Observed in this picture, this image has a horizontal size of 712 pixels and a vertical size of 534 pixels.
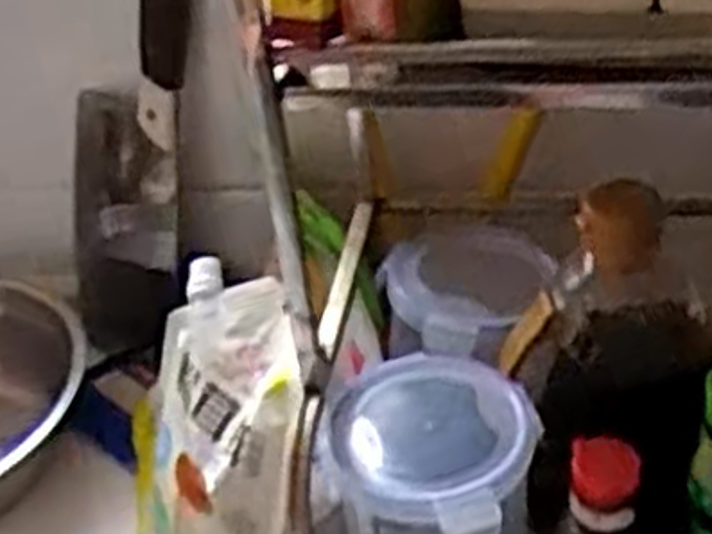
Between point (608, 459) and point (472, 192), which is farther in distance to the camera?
point (472, 192)

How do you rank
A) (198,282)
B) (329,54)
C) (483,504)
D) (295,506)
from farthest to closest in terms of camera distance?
(198,282), (295,506), (483,504), (329,54)

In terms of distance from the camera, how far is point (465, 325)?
0.671 meters

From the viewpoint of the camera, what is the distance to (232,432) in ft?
2.256

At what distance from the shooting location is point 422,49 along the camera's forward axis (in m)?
0.499

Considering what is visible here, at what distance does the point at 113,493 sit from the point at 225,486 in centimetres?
16.6

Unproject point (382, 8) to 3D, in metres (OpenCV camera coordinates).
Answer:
(0.011, -0.101, 0.494)

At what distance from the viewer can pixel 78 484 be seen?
83.1 cm

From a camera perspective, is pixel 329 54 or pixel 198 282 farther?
pixel 198 282

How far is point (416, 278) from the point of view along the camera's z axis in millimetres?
711

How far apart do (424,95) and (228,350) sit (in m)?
0.244

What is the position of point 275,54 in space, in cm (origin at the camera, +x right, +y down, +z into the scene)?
(-3.2, -8.6, 51.2)

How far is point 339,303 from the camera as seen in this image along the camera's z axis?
68.6 centimetres

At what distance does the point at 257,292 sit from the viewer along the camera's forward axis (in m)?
0.706

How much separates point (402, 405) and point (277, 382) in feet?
0.217

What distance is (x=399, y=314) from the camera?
27.47 inches

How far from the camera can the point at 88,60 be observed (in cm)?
85.7

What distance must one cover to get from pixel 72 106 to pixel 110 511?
280mm

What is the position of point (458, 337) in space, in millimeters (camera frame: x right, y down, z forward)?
(54, 37, 670)

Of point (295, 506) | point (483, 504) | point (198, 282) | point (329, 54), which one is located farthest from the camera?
point (198, 282)

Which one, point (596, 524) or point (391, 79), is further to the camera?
point (596, 524)

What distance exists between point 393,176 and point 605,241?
153mm

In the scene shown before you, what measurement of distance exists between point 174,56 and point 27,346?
27.4 centimetres
